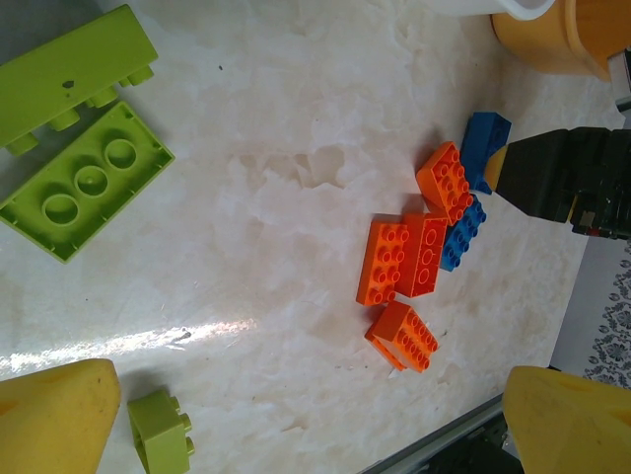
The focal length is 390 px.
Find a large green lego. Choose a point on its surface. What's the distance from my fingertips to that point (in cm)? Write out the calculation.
Where the fingertips would meet: at (312, 382), depth ≈ 9.4 cm
Large green lego: at (64, 204), depth ≈ 15.5 cm
Forward = object depth - fingertip depth = 15.5 - 9.4 = 6.1 cm
Right of the fingertips ≈ -9.9 cm
Down from the fingertips ≈ -4.8 cm
Straight-line distance = sqrt(forward^2 + right^2 + down^2) = sqrt(6.1^2 + (-9.9)^2 + (-4.8)^2) = 12.6 cm
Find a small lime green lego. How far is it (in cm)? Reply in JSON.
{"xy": [163, 444], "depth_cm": 18.7}
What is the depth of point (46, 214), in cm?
15.2
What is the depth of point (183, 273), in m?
0.205
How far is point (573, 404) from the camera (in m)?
0.071
